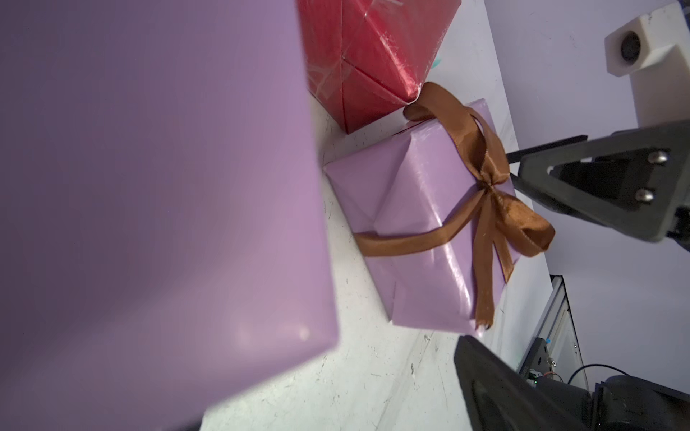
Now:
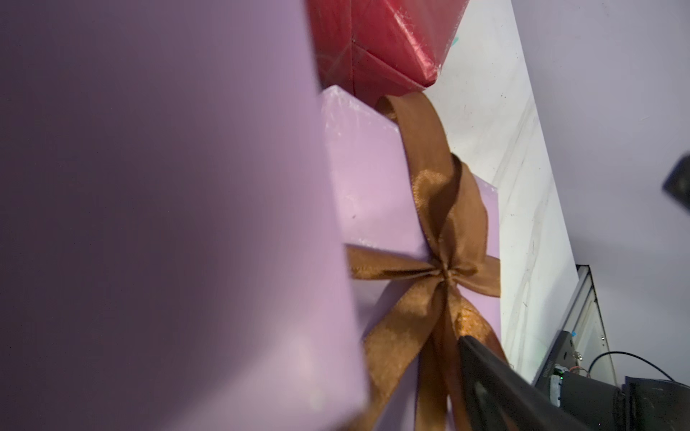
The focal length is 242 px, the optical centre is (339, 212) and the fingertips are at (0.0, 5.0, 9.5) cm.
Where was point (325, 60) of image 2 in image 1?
[317, 73]
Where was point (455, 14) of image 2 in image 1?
[435, 39]
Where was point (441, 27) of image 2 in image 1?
[421, 50]
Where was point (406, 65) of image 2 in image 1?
[390, 82]
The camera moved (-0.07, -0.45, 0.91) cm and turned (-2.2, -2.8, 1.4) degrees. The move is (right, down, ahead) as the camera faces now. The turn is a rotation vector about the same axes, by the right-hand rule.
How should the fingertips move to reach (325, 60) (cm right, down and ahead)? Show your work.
Match in image 1: (317, 73)
Lens distortion: small
Without the rotation = (317, 73) rotated by (2.2, 2.8, -1.4) degrees = (325, 61)
Parallax in y = 61 - 60 = 1 px, too small to triangulate
Depth ≈ 15.5 cm
Right of the camera ≈ -0.9 cm
Down from the camera ≈ -9.1 cm
Offset = (right, down, depth) - fingertips = (-0.9, -9.1, 15.5) - (0.0, 5.0, 9.5) = (-0.9, -14.1, 6.0) cm
Between the fingers? no
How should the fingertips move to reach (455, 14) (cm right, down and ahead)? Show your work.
Match in image 1: (435, 39)
Lens distortion: small
Without the rotation = (435, 39) rotated by (2.2, 2.8, -1.4) degrees = (447, 18)
Parallax in x = 447 - 455 = -8 px, too small to triangulate
Depth ≈ 15.3 cm
Right of the camera ≈ 7.4 cm
Down from the camera ≈ -11.8 cm
Offset = (right, down, depth) - fingertips = (7.4, -11.8, 15.3) - (0.0, 5.0, 9.5) = (7.4, -16.8, 5.8) cm
Between the fingers? no
